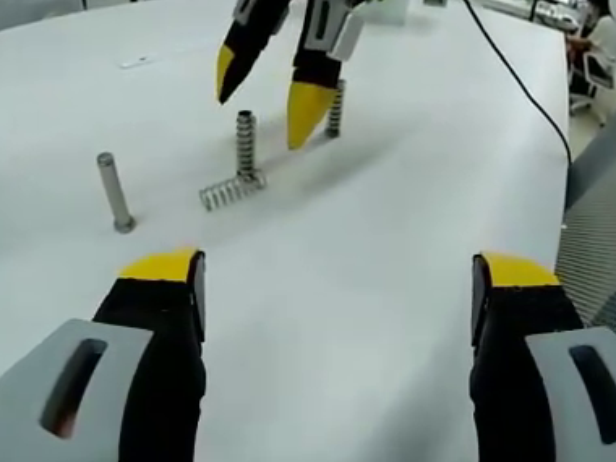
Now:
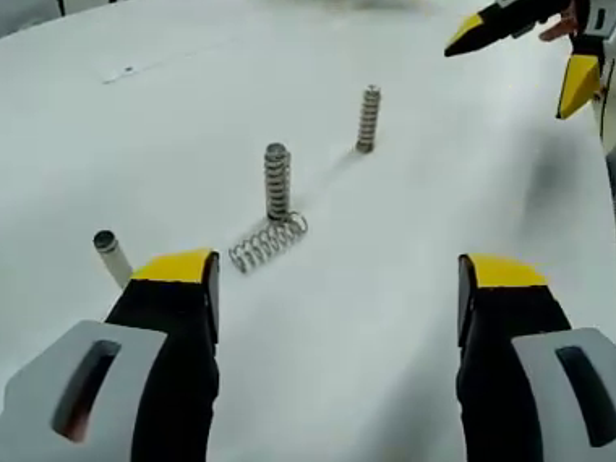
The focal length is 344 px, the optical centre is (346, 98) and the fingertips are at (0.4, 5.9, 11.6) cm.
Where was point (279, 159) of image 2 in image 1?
[248, 122]
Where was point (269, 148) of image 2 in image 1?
[240, 113]
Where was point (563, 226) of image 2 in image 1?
[506, 212]
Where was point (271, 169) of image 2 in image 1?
[241, 130]
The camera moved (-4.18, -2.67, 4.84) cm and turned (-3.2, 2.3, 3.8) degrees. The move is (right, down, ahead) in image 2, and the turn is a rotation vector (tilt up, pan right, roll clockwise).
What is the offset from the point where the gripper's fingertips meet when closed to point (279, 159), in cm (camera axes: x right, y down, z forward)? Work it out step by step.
Match in image 1: (248, 122)
Lens distortion: small
Corrected for the turn = (248, 122) rotated by (3.2, -2.3, -3.8) degrees = (234, 110)
Parallax in y = 110 - 159 = -49 px
Pixels from centre = 110 - 98 = 12 px
Depth = (focal length * move down - pixels from centre * move ahead) / parallax = (344 * (-2.67) - 12 * 4.84) / (-49) = (-918.48 - 58.08) / (-49) = -976.56 / (-49) = 19.9 cm
Right of the camera = (x - centre x) * depth / focal length = (279 - 346) * 19.9 / 344 = -3.9 cm
Down from the camera = (y - centre y) * depth / focal length = (159 - 98) * 19.9 / 344 = 3.5 cm
From the fingertips = (right, down, depth) - fingertips = (-3.9, 3.5, 19.9) - (0.4, 5.9, 11.6) = (-4.3, -2.4, 8.3) cm
Between the fingers? no
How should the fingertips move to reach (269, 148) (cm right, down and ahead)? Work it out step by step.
Match in image 1: (240, 113)
Lens distortion: small
Corrected for the turn = (240, 113) rotated by (3.2, -2.3, -3.8) degrees = (225, 101)
Parallax in y = 101 - 148 = -47 px
Pixels from centre = 101 - 98 = 3 px
Depth = (focal length * move down - pixels from centre * move ahead) / parallax = (344 * (-2.67) - 3 * 4.84) / (-47) = (-918.48 - 14.52) / (-47) = -933 / (-47) = 19.9 cm
Right of the camera = (x - centre x) * depth / focal length = (269 - 346) * 19.9 / 344 = -4.5 cm
Down from the camera = (y - centre y) * depth / focal length = (148 - 98) * 19.9 / 344 = 2.9 cm
From the fingertips = (right, down, depth) - fingertips = (-4.5, 2.9, 19.9) - (0.4, 5.9, 11.6) = (-4.9, -3.0, 8.3) cm
Between the fingers? no
